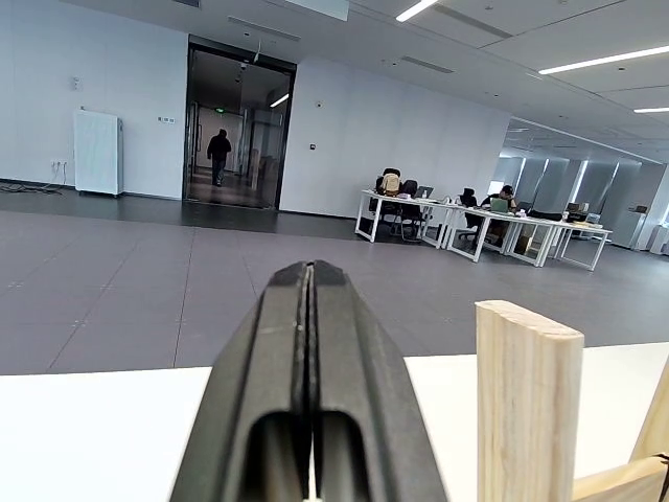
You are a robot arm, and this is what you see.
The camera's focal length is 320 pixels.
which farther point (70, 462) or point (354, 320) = point (70, 462)
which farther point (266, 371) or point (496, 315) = point (496, 315)
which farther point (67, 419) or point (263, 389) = point (67, 419)
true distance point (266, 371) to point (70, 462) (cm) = 32.6
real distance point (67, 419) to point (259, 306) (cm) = 35.8
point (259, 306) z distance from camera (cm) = 7.5
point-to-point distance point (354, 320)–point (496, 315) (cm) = 10.4
